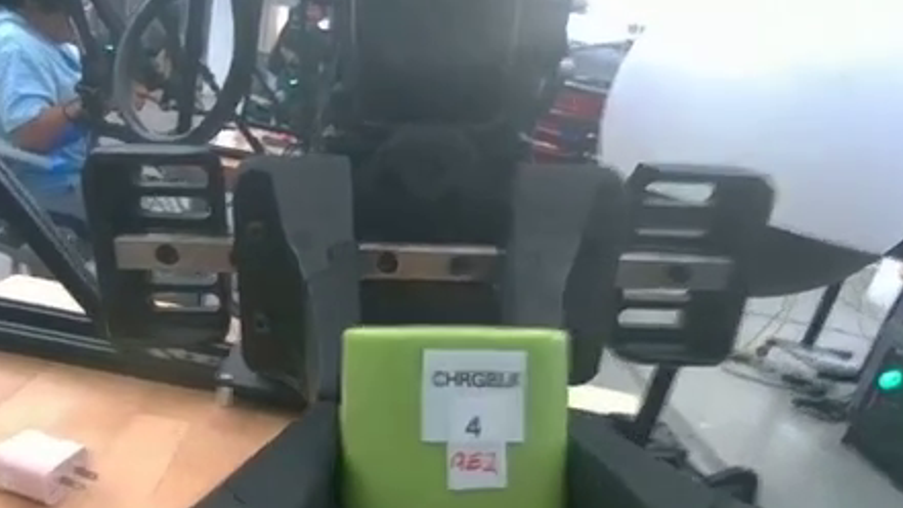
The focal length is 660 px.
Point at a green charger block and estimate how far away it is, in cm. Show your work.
Location: (453, 390)
Opposite edges: (345, 469), (564, 469)
Apparent span = 564 − 345 = 219 px
Actual span ≈ 3.0 cm
Depth = focal length × actual span / apparent span = 660 × 3.0 / 219 = 9.0 cm
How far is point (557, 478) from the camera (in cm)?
9.3
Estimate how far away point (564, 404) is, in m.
0.093
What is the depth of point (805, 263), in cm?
37.8
